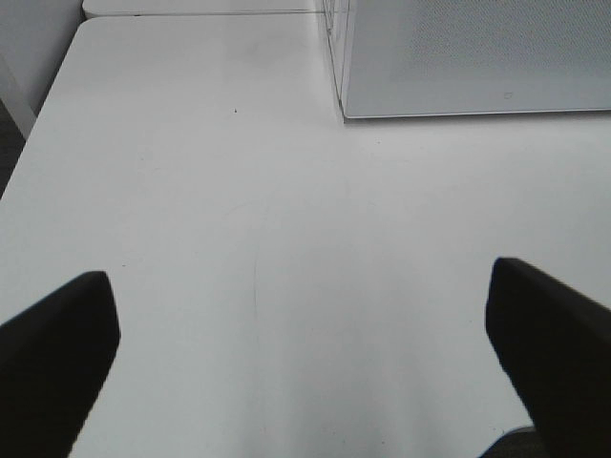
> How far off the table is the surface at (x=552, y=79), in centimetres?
5.5
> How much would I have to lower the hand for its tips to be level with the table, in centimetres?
24.1
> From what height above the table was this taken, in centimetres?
35.4
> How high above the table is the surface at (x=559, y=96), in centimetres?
3.3
